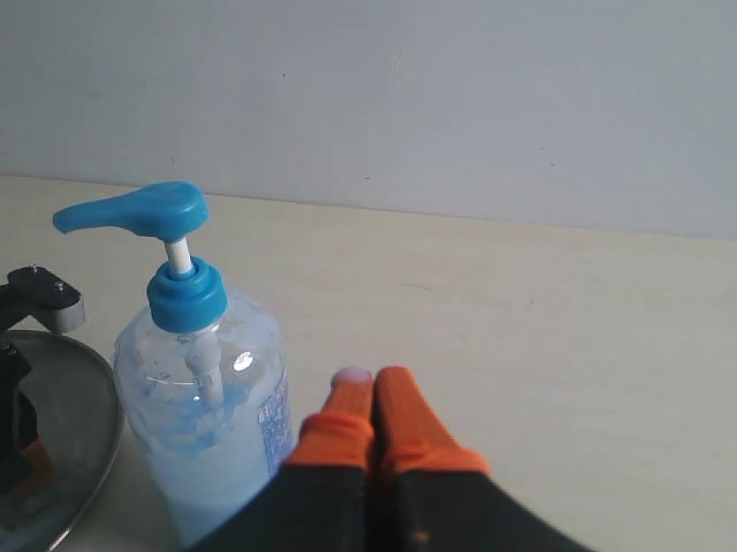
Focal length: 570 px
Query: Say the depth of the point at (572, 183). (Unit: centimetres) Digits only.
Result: 65.5
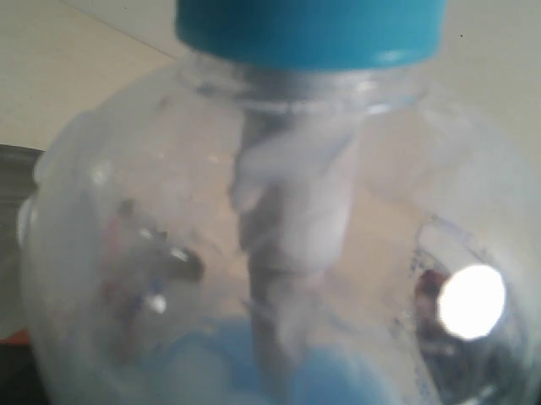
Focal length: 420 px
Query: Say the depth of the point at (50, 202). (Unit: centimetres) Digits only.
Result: 29.8
